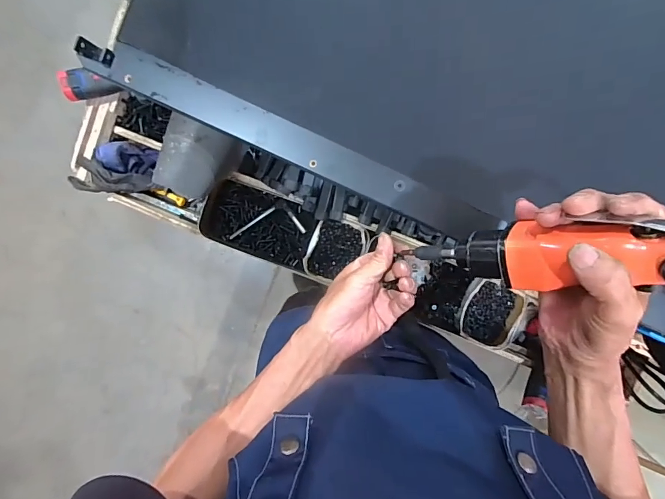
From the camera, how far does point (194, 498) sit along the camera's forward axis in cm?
37.3

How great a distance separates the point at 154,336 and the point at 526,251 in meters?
1.447

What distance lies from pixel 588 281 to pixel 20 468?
2.128 metres

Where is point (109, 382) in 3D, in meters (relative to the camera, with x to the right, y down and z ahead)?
(-0.834, 0.496, 1.522)

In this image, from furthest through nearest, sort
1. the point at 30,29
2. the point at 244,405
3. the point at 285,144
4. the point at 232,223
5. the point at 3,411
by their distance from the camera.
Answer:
the point at 3,411, the point at 30,29, the point at 232,223, the point at 285,144, the point at 244,405

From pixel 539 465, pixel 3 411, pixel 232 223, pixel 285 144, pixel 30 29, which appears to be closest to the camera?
pixel 539 465

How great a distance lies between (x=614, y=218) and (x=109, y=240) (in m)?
1.571

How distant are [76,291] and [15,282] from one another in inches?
8.65

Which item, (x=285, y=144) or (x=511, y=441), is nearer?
(x=511, y=441)

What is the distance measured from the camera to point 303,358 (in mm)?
422

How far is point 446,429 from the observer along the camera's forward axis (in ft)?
1.059

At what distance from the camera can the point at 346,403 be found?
35.9 centimetres

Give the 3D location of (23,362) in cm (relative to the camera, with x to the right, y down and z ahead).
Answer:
(-113.5, 41.4, 149.4)

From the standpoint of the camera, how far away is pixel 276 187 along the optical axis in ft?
2.416

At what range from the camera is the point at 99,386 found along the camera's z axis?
152.1 centimetres

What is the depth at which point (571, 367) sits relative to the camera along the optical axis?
1.104 feet

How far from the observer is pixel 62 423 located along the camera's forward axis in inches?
61.02

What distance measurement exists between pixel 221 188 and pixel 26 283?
3.820ft

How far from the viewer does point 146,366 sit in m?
1.493

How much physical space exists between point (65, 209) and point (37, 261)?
0.222 meters

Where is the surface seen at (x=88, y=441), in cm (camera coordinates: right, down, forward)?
(-92.6, 72.6, 154.4)

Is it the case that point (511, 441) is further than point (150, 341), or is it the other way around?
point (150, 341)

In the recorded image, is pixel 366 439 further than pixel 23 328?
No
